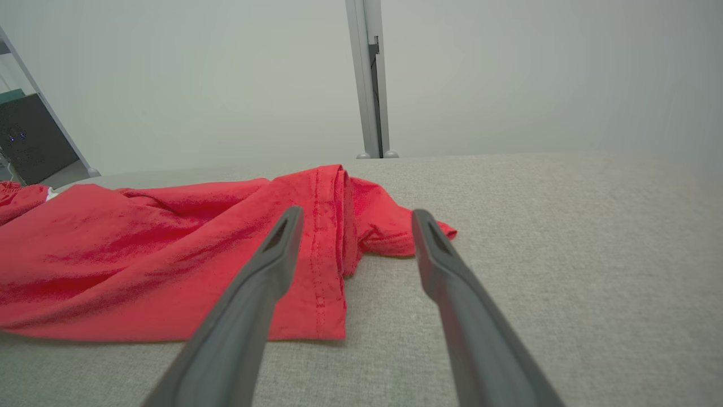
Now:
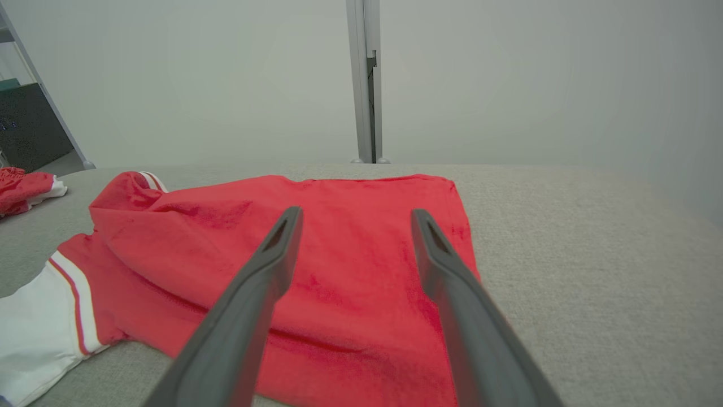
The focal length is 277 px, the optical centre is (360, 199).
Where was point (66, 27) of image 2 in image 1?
[59, 33]
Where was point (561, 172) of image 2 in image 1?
[589, 159]
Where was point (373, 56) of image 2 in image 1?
[375, 43]
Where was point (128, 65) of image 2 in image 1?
[123, 68]
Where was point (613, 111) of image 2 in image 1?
[638, 88]
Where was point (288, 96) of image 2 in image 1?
[287, 90]
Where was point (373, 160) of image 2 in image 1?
[380, 154]
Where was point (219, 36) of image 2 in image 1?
[212, 31]
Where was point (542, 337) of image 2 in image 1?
[589, 364]
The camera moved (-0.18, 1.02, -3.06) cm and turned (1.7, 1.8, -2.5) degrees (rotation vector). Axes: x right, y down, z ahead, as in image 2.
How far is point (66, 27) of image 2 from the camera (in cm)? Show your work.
Same point in image 1: (59, 33)
Lens distortion: too large to triangulate
Depth by eye ≈ 68.6 cm
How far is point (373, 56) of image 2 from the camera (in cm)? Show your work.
Same point in image 1: (375, 43)
Lens distortion: small
Without the rotation = (375, 43) rotated by (-1.7, -1.8, 2.5) degrees = (373, 54)
Disparity in y = 54 - 56 = -2 px, too small to triangulate
Depth by eye ≈ 61.7 cm
